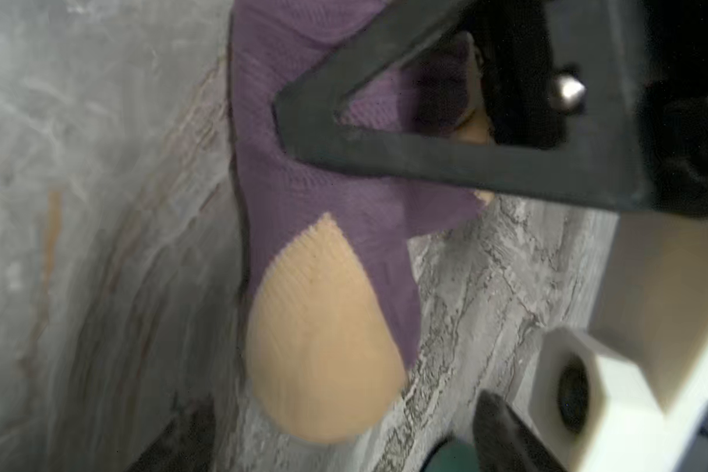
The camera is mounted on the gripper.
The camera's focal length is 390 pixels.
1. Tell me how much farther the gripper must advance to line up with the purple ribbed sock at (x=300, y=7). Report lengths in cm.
Around 4.2 centimetres forward.
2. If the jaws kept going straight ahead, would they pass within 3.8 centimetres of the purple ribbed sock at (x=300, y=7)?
Nope.
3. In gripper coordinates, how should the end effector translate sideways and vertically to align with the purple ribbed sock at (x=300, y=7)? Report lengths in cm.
It's 0.9 centimetres left and 8.3 centimetres up in the gripper's frame.
